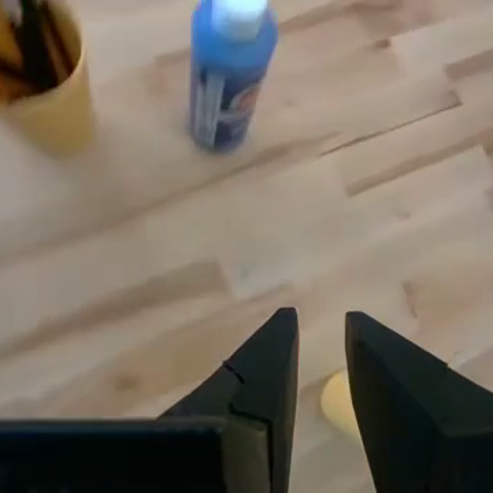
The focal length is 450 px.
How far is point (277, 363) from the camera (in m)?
0.08
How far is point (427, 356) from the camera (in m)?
0.08
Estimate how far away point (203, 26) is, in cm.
23.4
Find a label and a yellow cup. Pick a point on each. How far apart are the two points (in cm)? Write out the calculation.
Label: at (225, 95), depth: about 27.4 cm
Yellow cup: at (51, 115), depth: about 27.2 cm
Difference across the image: about 10.8 cm
Depth difference = 27.4 - 27.2 = 0.2 cm
Straight-line distance = sqrt(difference across the image^2 + depth difference^2) = sqrt(10.8^2 + 0.2^2) = 10.8 cm
